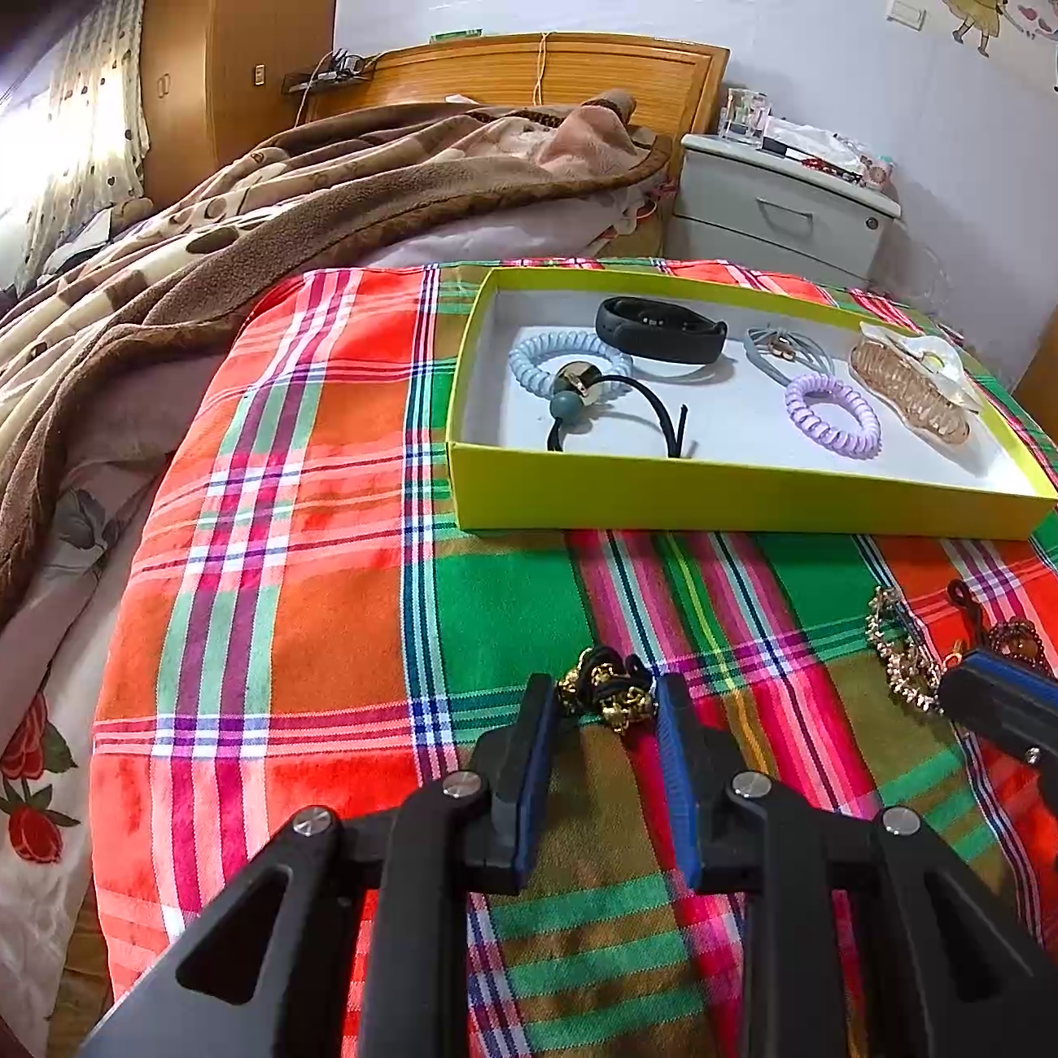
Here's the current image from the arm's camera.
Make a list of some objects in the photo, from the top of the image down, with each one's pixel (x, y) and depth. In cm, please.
1. gray nightstand: [752, 207], 69.2 cm
2. black wristband: [649, 329], 20.1 cm
3. light blue coil hair tie: [523, 356], 20.3 cm
4. black elastic hair tie: [566, 405], 18.2 cm
5. purple coil hair tie: [866, 443], 20.3 cm
6. yellow shallow box: [748, 467], 14.0 cm

